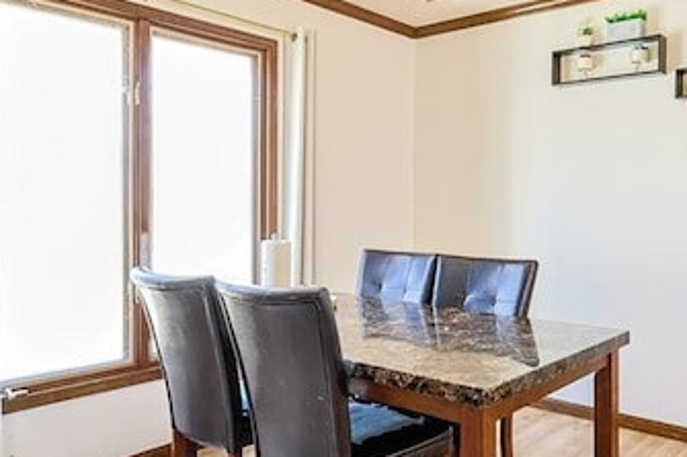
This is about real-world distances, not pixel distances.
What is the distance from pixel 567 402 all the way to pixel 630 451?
0.62 meters

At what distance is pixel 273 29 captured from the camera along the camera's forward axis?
3.61m

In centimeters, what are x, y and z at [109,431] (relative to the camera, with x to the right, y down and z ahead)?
(-102, 89, 303)

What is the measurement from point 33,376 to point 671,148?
317 cm

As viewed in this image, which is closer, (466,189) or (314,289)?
(314,289)

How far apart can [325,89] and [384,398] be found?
2454 millimetres

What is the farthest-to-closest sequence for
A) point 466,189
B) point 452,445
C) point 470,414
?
point 466,189, point 452,445, point 470,414

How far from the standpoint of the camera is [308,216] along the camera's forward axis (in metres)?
3.65

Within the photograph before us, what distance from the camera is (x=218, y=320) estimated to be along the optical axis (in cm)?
217

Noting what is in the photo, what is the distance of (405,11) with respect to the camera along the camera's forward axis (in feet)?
13.6

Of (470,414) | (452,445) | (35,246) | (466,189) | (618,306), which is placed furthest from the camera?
(466,189)

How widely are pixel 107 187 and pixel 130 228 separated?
0.21 meters

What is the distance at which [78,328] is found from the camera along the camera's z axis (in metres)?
3.00

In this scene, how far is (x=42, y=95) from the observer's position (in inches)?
113

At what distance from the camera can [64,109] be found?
115 inches

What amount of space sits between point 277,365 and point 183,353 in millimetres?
548

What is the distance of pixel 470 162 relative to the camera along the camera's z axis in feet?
13.9

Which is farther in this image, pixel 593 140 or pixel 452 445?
pixel 593 140

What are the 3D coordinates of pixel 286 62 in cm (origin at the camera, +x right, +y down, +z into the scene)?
(-30, -90, 367)

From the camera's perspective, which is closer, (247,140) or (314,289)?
(314,289)

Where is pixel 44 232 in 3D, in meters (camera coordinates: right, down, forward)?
(-1.23, 0.02, 2.88)

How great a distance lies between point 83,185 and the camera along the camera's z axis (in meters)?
2.98

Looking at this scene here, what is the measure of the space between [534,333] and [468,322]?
0.28 metres
